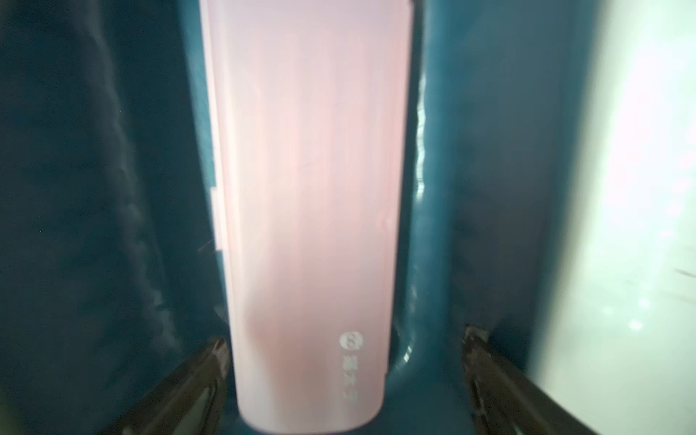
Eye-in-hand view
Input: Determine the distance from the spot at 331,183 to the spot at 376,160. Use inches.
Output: ~0.8 inches
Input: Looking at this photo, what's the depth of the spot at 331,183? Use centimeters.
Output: ~9.9 centimeters
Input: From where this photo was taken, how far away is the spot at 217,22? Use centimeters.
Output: ~8.5 centimeters
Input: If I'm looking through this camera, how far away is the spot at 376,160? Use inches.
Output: ~4.0 inches
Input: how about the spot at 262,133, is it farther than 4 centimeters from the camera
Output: yep
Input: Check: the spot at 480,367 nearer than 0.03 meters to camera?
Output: nope
